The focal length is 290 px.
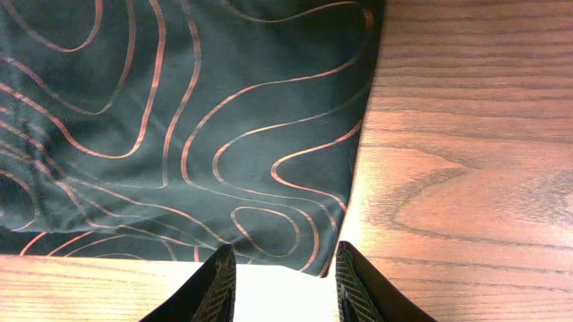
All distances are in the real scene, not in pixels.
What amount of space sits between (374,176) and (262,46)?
0.307 feet

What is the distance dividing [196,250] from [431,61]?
178mm

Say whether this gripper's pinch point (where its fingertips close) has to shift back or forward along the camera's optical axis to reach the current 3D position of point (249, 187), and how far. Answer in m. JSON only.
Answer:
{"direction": "forward", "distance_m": 0.077}

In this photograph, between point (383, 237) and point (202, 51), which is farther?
point (383, 237)

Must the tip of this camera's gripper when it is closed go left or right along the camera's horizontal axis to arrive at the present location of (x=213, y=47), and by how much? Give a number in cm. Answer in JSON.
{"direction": "left", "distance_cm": 3.4}

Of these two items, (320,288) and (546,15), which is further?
(320,288)

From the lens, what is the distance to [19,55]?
0.145 metres

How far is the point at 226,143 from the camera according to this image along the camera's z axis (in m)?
0.161

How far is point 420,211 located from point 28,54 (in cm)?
22.9

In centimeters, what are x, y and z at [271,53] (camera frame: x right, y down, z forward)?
(-0.6, -5.1, 14.0)

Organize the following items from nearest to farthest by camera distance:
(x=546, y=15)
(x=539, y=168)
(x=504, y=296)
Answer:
1. (x=546, y=15)
2. (x=539, y=168)
3. (x=504, y=296)

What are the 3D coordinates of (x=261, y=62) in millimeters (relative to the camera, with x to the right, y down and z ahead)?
(-11, -48, 142)

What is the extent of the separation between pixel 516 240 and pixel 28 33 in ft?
0.975

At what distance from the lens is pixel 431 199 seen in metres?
0.172

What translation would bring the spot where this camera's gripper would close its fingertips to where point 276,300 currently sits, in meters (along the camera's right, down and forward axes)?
(-0.005, 0.068, 0.116)

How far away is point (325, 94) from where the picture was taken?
14.8cm

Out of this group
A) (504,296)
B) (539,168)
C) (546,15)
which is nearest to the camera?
(546,15)

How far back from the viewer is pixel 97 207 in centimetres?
18.1

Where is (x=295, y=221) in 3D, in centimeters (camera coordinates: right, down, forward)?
(0.7, 3.8, 18.1)

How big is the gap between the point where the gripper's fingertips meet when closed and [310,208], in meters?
0.084

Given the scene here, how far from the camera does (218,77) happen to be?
5.76 inches

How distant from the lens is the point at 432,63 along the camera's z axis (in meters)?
0.140

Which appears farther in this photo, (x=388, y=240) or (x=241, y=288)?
(x=241, y=288)

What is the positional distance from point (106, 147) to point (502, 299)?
28.0 centimetres

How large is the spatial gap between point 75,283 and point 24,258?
0.037 m

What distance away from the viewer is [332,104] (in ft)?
0.491

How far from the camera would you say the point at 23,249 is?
0.197 m
